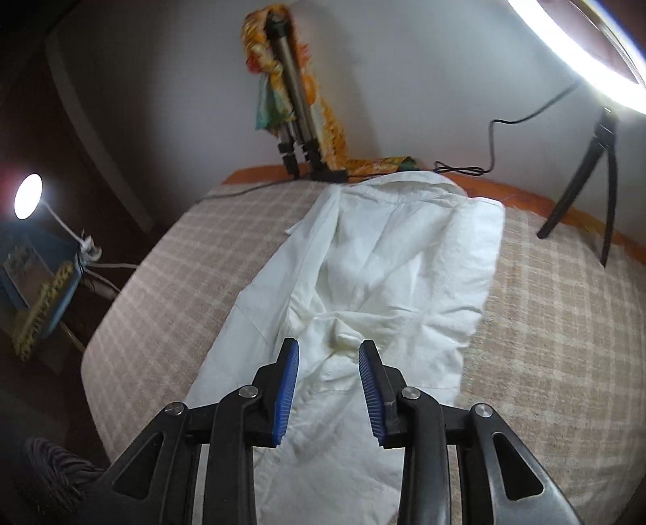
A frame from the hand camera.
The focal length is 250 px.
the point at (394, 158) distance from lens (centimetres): 38.0
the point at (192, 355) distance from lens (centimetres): 25.1
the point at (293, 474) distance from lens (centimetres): 15.5
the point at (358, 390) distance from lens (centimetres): 18.7
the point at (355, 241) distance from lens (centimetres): 27.0
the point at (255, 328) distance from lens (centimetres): 23.6
